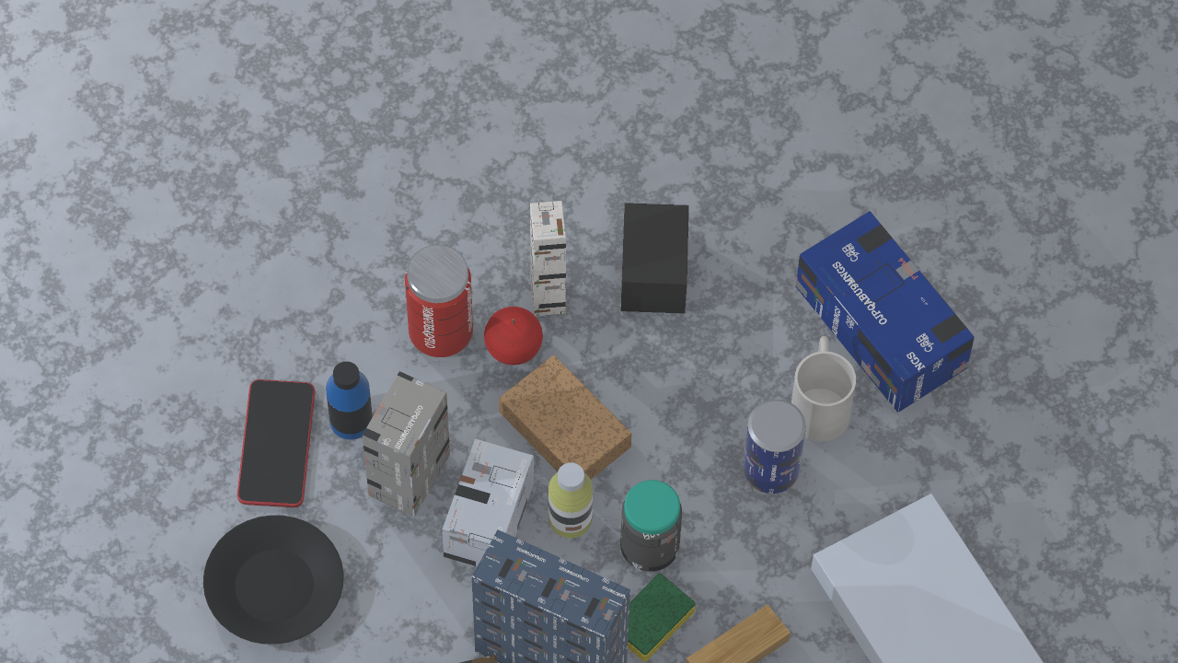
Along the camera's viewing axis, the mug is 4.4 m out.
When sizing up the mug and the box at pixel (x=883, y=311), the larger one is the box.
